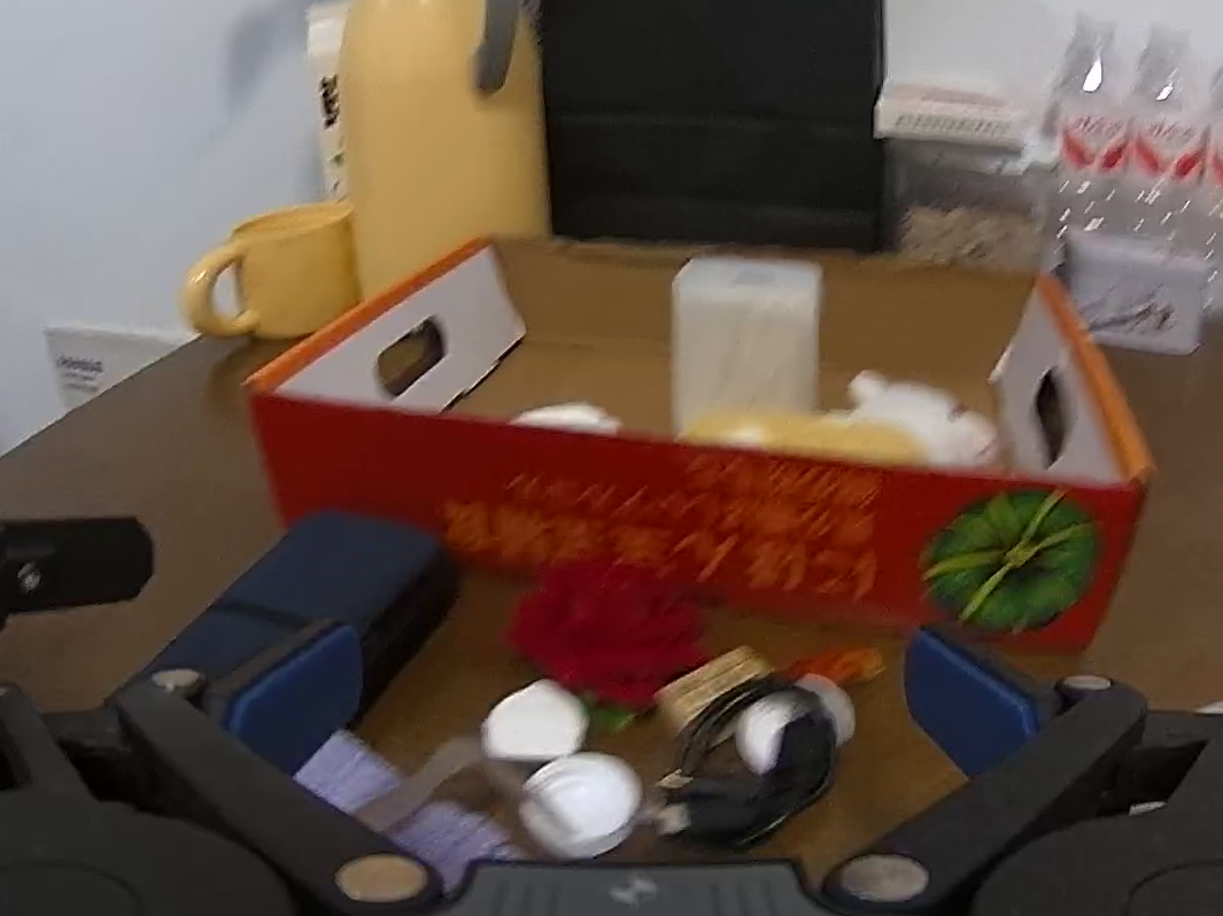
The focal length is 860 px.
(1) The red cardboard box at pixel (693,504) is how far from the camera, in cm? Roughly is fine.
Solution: The depth is 27 centimeters.
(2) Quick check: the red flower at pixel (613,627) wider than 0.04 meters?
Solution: Yes
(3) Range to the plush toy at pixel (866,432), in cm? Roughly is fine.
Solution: 29 centimeters from the camera.
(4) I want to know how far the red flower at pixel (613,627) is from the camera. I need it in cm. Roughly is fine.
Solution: Maybe 25 centimeters.
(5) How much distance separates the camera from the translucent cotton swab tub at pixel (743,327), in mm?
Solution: I'd say 373 millimeters.
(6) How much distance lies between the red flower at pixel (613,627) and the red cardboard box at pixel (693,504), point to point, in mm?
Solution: Approximately 49 millimeters.
